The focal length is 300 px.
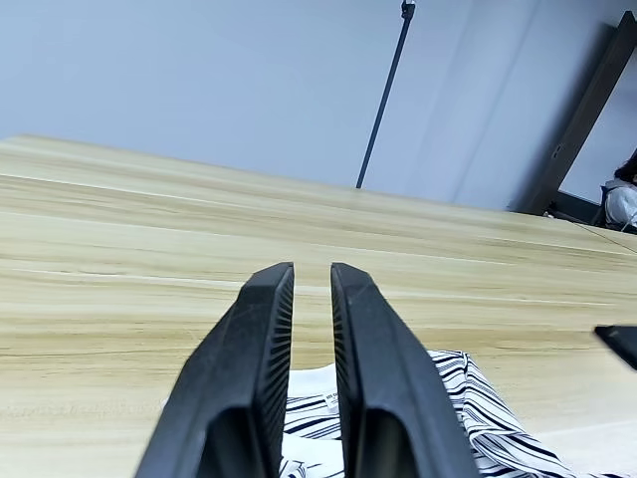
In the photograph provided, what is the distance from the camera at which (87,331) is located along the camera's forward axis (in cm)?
26.4

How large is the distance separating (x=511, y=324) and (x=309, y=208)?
43.3cm

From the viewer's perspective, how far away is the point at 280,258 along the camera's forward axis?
1.478ft

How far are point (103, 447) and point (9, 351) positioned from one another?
0.121 m

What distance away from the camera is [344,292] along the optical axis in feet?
0.244

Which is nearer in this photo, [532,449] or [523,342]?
[532,449]

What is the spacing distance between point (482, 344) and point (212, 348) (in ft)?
1.317

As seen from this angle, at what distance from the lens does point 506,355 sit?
14.66 inches

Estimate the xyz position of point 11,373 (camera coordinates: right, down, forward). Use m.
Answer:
(-0.227, 0.086, 0.216)

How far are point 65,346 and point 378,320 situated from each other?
0.962 ft

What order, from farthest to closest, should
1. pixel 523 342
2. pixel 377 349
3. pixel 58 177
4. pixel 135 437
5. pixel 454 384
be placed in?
1. pixel 58 177
2. pixel 523 342
3. pixel 454 384
4. pixel 135 437
5. pixel 377 349

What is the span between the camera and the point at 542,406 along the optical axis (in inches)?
12.14

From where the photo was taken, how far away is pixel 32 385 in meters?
0.213

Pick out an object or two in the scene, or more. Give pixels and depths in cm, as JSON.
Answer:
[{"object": "shirt", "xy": [477, 398], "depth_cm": 28.8}]

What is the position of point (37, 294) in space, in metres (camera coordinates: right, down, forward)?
(-0.272, 0.037, 0.287)

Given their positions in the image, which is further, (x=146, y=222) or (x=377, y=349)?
(x=146, y=222)

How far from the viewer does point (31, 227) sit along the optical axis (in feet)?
1.235

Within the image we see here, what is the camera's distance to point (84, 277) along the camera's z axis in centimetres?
32.2
